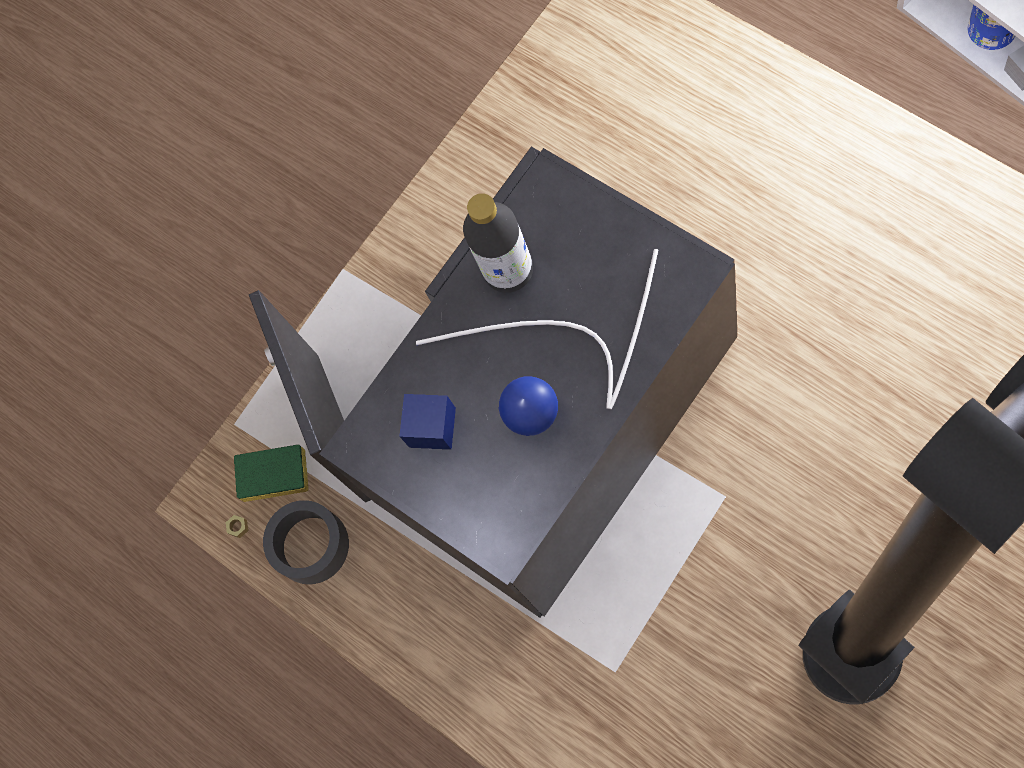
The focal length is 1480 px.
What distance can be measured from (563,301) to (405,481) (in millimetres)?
278

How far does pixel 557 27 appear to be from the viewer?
6.980 feet

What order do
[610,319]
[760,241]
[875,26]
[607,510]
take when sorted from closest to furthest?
[610,319]
[607,510]
[760,241]
[875,26]

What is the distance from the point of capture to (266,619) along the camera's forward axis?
257.8 cm

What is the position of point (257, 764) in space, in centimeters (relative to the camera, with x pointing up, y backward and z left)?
(-64.5, -250.7, 43.2)

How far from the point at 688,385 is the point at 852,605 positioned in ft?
1.259

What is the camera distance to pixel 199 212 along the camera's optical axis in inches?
111.56

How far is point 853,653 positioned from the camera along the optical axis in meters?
1.646

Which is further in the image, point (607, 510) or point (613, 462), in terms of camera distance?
point (607, 510)

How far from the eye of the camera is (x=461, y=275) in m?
1.752

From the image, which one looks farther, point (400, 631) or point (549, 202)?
point (400, 631)

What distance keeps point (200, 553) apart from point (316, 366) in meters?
0.794

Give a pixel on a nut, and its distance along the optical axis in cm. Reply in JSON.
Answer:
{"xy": [233, 522], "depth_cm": 198.0}

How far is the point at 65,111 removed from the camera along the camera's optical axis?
294.8cm

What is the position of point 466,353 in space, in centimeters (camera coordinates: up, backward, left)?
(3.6, -172.2, 5.3)

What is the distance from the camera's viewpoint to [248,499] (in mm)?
1979

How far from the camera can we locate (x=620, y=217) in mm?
1742

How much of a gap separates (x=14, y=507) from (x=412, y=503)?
4.304 ft
